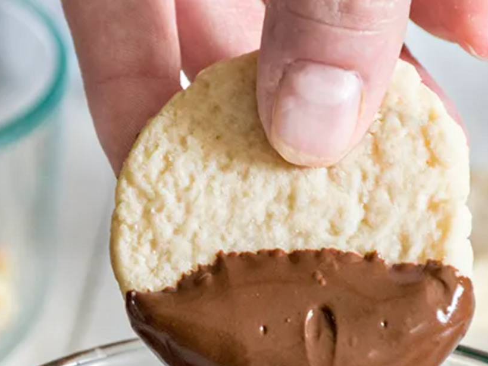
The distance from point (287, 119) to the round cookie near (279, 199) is 14 mm.
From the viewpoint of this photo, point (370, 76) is 306 mm away.
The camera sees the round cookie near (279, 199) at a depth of 310 mm.
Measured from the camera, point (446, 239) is 305 mm away.
